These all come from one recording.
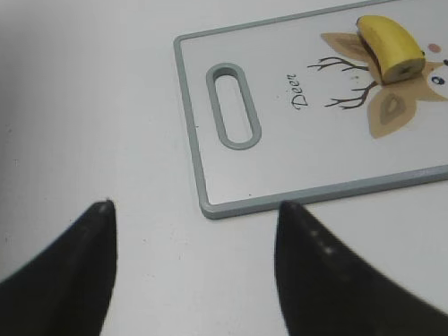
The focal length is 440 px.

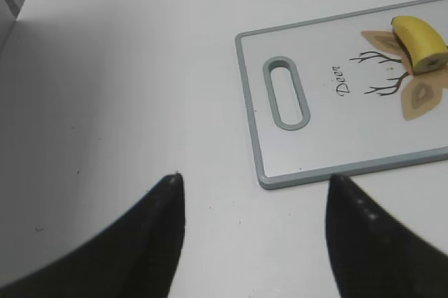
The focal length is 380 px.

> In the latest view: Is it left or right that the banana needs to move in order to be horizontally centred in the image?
left
